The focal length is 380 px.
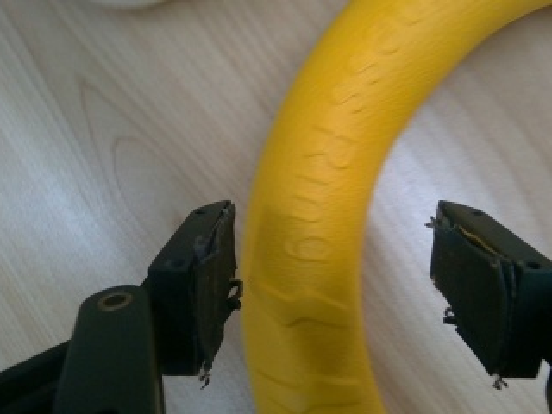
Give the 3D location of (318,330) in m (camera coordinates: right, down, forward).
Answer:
(0.013, 0.036, 0.109)

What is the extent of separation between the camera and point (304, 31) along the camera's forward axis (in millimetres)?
154

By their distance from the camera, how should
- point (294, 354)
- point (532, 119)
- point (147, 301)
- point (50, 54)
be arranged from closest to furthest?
point (147, 301) → point (294, 354) → point (532, 119) → point (50, 54)

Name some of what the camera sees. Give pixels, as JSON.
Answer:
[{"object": "ring", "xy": [316, 233]}]

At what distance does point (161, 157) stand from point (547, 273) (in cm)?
13.9

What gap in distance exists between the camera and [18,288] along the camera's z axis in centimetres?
16.2

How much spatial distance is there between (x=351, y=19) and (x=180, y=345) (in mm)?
104

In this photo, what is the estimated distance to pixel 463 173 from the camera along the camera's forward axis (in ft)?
0.477

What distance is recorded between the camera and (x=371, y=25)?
0.112m

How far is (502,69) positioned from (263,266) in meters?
0.125

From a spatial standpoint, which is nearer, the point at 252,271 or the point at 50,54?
the point at 252,271

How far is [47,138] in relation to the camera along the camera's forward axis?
0.164m

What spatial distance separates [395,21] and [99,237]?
0.138 m

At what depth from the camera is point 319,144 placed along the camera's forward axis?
0.364ft

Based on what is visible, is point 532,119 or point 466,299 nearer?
point 466,299

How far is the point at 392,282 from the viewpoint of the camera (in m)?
0.147

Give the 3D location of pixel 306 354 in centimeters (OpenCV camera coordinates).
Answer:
(0.9, 4.3, 10.9)

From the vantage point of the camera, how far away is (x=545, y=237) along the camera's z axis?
14.1 cm
